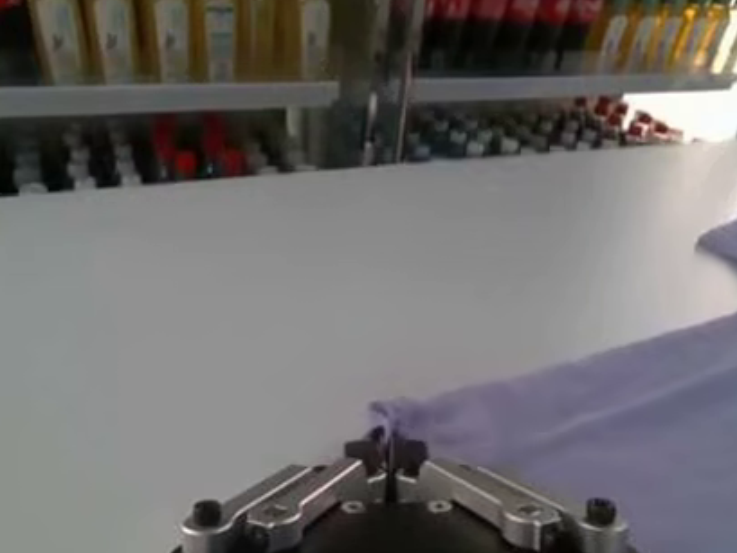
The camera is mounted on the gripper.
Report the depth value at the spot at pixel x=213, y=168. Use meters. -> 0.987m
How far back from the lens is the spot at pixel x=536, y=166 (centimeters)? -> 52.8cm
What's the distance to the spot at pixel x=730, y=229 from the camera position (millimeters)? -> 457mm
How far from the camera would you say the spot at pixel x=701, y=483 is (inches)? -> 9.4in
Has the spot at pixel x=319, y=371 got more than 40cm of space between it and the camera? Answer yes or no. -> no
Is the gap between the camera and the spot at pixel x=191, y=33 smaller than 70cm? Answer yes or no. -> no
